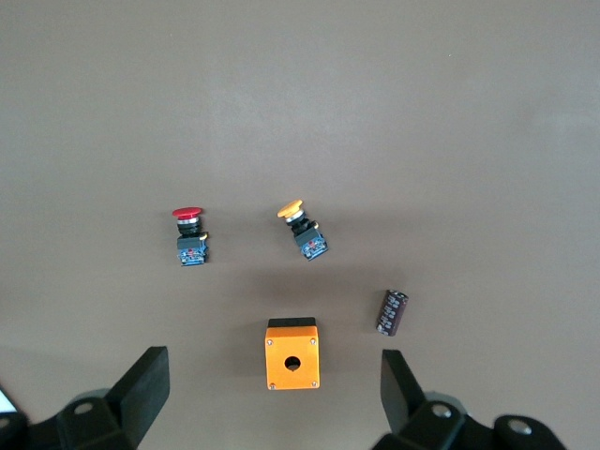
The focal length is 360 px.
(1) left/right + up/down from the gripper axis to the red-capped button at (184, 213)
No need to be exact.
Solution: 15 cm to the left, then 4 cm up
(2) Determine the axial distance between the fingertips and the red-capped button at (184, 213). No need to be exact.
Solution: 34 cm
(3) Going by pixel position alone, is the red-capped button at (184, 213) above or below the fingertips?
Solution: above
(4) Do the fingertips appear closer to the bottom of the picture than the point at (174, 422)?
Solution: no
